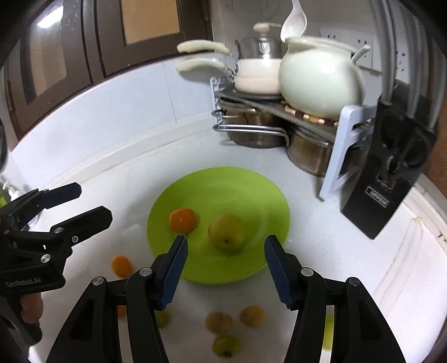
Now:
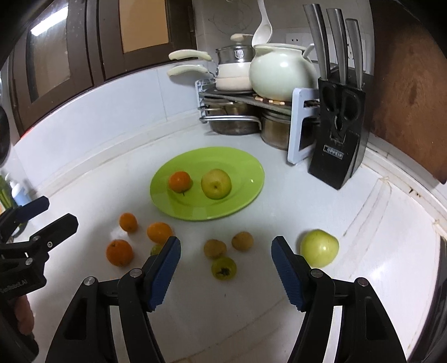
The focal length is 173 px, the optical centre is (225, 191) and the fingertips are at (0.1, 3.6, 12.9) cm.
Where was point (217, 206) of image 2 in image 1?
[227, 265]
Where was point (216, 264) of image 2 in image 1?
[218, 343]
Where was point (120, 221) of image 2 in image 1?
[112, 265]
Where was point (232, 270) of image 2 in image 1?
[235, 351]
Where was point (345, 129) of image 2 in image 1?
[400, 175]
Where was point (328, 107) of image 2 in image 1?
[385, 142]
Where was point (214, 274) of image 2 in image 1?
[215, 353]
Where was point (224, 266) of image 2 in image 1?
[226, 349]
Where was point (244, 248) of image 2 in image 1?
[253, 323]
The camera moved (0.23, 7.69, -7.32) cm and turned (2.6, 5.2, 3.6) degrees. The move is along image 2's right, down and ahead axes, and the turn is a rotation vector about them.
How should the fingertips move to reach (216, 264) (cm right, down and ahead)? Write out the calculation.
Same point in image 1: (218, 343)
Lens distortion: too large to triangulate
Depth ≈ 18.7 cm
Right of the camera ≈ -1.1 cm
Down from the camera ≈ 8.4 cm
From the fingertips = (right, down, depth) − fingertips = (-1.1, 8.4, 18.7) − (0.1, 3.6, 12.9) = (-1.2, 4.8, 5.8) cm
Between the fingers? no
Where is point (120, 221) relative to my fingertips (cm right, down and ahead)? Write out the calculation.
Same point in image 1: (112, 265)
Lens distortion: too large to triangulate
Depth ≈ 24.5 cm
Right of the camera ≈ -17.5 cm
Down from the camera ≈ 4.9 cm
From the fingertips = (right, down, depth) − fingertips = (-17.5, 4.9, 24.5) − (0.1, 3.6, 12.9) = (-17.6, 1.3, 11.6) cm
Between the fingers? no
